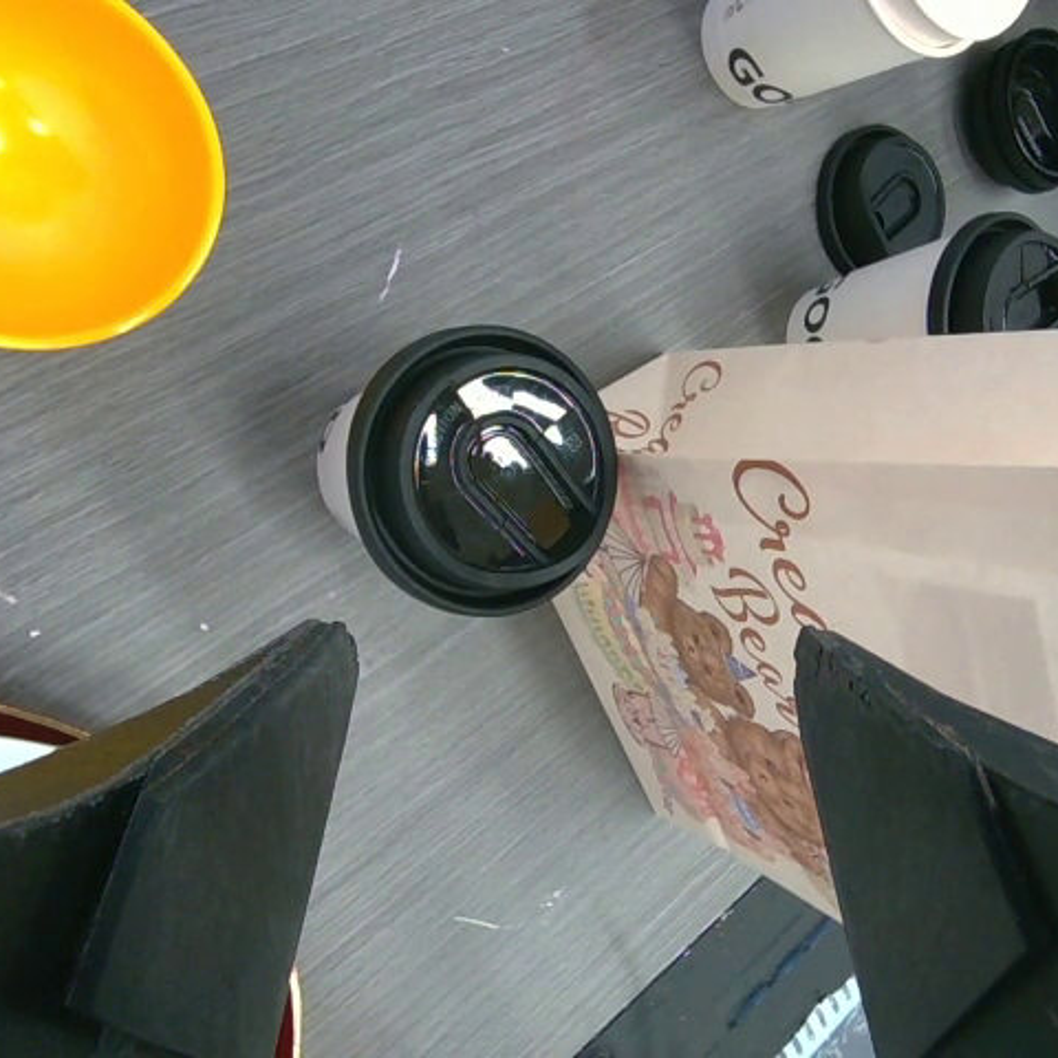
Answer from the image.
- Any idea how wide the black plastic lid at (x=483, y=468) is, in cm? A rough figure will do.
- About 8 centimeters across.
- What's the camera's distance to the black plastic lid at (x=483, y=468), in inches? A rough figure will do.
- That's 10 inches.
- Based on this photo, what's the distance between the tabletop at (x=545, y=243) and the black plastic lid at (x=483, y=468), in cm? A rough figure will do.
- Just about 18 centimeters.
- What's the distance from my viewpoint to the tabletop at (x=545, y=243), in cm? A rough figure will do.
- 39 centimeters.
